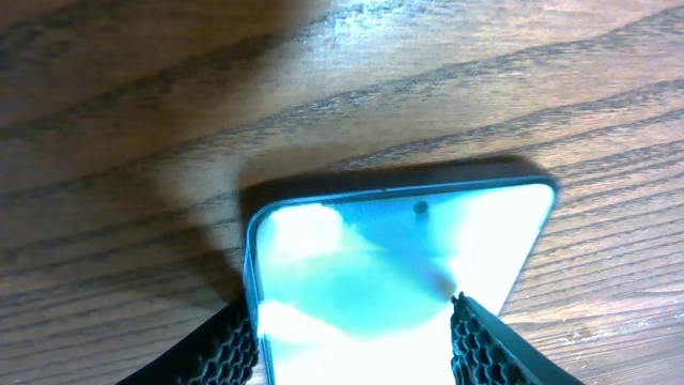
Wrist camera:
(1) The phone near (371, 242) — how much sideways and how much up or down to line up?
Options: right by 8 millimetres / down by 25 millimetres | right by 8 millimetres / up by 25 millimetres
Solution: right by 8 millimetres / up by 25 millimetres
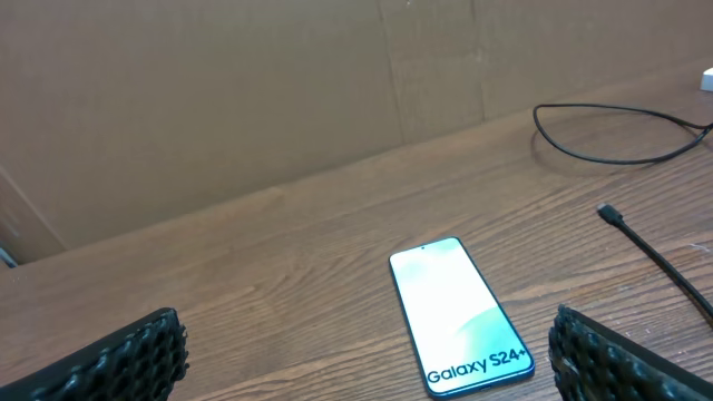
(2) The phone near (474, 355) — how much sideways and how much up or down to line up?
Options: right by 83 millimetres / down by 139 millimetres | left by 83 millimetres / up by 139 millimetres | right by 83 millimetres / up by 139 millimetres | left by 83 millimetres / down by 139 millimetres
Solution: right by 83 millimetres / down by 139 millimetres
